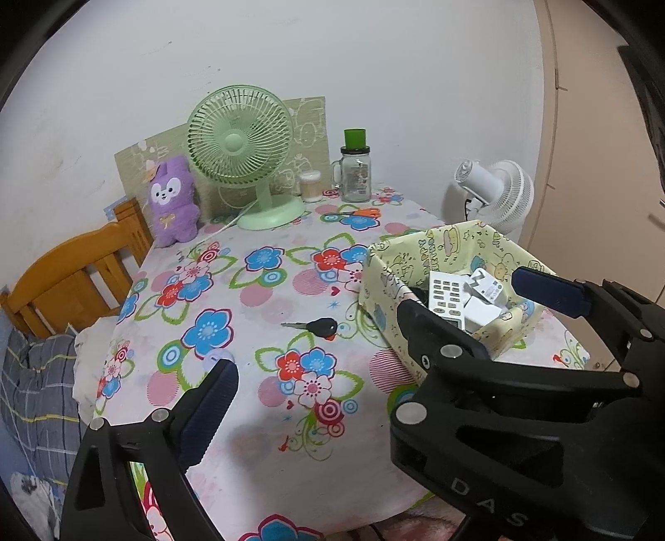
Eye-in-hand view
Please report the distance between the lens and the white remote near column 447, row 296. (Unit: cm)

28.3 cm

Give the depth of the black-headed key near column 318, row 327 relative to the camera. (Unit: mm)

322 mm

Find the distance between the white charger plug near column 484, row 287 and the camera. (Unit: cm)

28.0 cm

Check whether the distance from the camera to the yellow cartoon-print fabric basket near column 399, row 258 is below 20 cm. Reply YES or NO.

NO

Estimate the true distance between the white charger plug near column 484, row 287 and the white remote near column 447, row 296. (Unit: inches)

2.1 in

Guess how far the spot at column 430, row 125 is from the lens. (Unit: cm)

66.7 cm

